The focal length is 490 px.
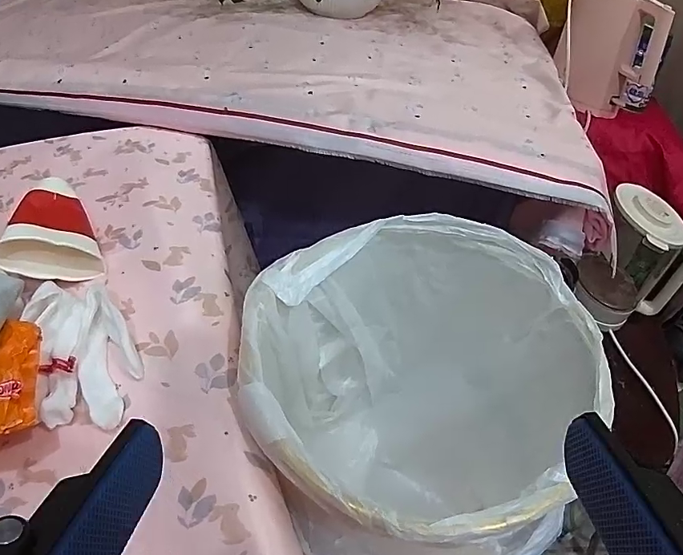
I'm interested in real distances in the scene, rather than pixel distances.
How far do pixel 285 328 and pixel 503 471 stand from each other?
236mm

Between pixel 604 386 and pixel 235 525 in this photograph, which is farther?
pixel 604 386

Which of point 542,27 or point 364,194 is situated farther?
point 542,27

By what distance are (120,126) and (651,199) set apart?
0.74 meters

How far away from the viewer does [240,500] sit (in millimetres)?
240

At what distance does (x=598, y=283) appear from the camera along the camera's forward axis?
0.71m

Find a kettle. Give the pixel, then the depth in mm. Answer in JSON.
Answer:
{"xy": [644, 249], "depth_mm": 617}

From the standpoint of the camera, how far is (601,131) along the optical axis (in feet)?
2.40

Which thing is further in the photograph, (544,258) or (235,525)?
(544,258)

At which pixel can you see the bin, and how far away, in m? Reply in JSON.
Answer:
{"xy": [420, 357], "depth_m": 0.482}

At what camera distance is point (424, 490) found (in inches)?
18.81

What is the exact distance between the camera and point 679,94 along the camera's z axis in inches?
35.85

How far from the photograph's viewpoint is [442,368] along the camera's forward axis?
477 mm

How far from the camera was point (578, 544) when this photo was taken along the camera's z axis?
2.882 feet

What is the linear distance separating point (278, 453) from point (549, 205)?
16.05 inches

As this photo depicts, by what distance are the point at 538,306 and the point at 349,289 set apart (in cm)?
15.2

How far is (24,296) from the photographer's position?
31.5 centimetres

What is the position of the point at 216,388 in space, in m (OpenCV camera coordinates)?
(-0.076, 0.066, 0.288)

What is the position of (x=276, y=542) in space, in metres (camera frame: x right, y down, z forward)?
(-0.034, 0.135, 0.227)
